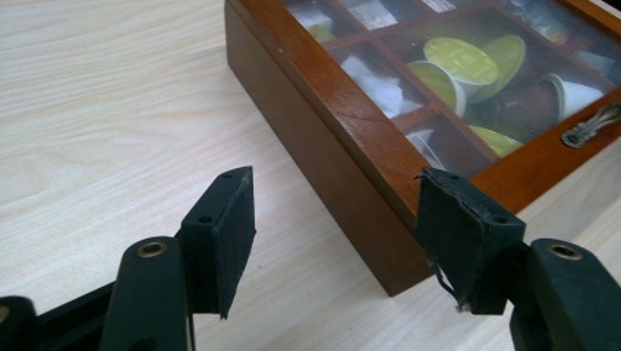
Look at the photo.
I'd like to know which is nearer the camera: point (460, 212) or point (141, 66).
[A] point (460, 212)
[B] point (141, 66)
[A] point (460, 212)

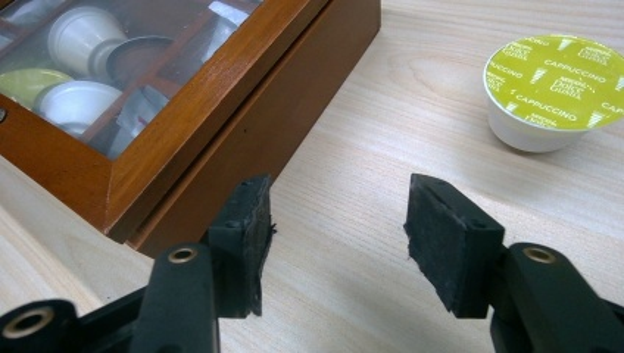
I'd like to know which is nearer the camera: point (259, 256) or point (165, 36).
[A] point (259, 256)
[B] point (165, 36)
[A] point (259, 256)

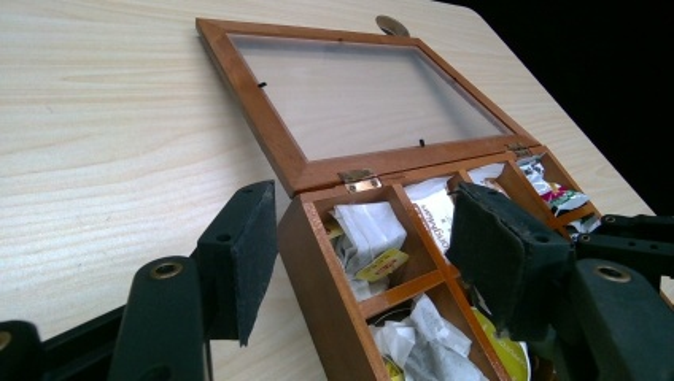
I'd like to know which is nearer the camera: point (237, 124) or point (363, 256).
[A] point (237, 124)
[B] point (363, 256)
[B] point (363, 256)

